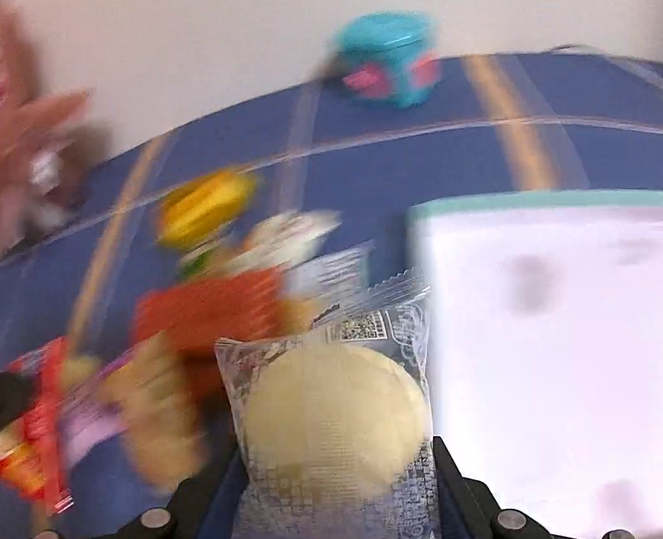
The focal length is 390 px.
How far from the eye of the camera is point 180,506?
0.071 meters

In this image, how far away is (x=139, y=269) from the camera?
0.354 meters

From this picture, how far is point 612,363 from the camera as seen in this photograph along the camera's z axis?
0.186 m

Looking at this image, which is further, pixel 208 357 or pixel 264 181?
pixel 264 181

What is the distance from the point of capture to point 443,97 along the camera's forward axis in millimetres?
369

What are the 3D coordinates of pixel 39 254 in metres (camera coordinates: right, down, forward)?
(-0.429, -0.043, 0.465)

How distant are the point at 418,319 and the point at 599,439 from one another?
0.150m

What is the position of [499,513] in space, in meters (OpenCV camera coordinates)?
(0.037, 0.051, 0.067)

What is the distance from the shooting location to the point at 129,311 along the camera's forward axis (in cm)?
32.6

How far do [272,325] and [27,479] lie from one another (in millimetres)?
161

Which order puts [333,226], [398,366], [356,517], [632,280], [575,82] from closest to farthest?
[356,517], [398,366], [632,280], [333,226], [575,82]

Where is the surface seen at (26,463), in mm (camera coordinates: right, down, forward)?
(-122, 70, 106)

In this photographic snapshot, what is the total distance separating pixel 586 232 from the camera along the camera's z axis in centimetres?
23.9

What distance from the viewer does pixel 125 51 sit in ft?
1.352

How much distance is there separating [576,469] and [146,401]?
249mm

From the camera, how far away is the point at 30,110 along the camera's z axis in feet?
1.100

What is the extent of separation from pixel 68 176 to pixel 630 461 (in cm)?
69.8

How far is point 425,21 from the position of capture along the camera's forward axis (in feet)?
1.068

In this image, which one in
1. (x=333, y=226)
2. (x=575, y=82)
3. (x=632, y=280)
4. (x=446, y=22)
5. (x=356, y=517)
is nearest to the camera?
(x=356, y=517)

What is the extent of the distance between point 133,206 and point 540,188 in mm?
422

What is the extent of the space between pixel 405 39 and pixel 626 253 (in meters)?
0.256

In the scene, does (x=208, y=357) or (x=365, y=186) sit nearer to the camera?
(x=208, y=357)

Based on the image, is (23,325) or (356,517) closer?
(356,517)
